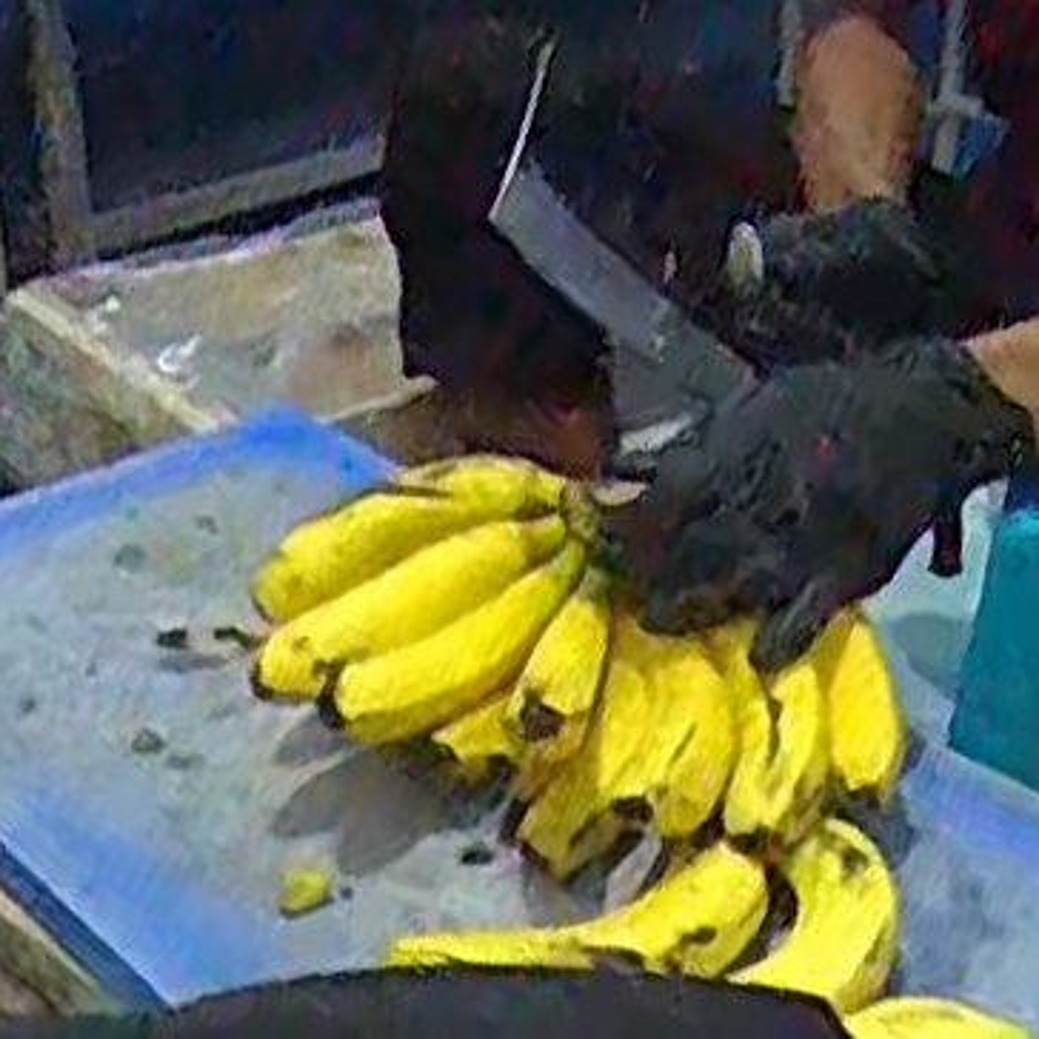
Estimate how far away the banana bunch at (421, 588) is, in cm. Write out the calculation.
Opposite edges: (257, 691), (586, 536)
Physical span: about 13.6 cm
Span in pixels = sqrt((586 - 257)^2 + (691 - 536)^2) = 364 px
Focal length: about 1900 px
Depth = focal length * physical span / span in pixels = 1900 * 13.6 / 364 = 71.0 cm
